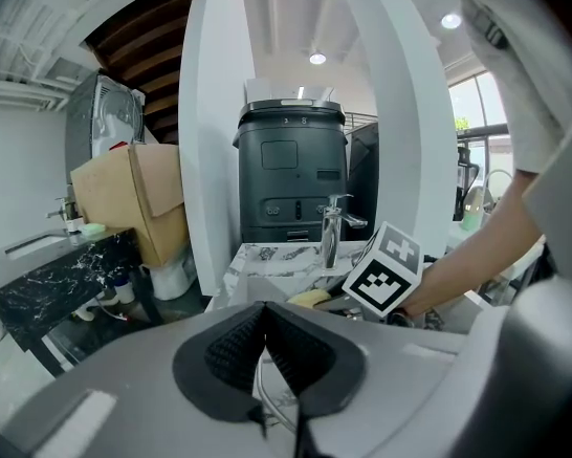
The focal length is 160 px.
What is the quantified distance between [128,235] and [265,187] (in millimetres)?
597

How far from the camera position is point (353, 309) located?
0.212m

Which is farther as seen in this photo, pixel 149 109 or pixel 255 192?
pixel 149 109

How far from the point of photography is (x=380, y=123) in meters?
0.563

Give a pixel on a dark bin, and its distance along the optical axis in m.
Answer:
[291,181], 0.703 m

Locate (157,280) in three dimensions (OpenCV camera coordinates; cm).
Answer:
(-80.2, 33.2, 78.5)

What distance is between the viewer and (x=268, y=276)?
13.96 inches

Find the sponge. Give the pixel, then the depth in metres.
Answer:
(311,298), 0.286 metres

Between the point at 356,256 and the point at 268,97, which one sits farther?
the point at 268,97

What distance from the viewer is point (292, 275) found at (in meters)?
0.360

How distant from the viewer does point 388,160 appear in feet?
1.853

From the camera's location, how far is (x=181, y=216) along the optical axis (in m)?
0.632

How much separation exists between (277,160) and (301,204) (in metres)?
0.230

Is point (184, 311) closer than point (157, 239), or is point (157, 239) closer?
point (157, 239)

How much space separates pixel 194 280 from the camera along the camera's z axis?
104.7 centimetres

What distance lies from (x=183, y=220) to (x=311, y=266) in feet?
2.020

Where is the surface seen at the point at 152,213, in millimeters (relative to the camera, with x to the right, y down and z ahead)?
(-464, -55, 438)

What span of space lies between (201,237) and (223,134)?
2.185 feet

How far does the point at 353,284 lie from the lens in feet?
0.589
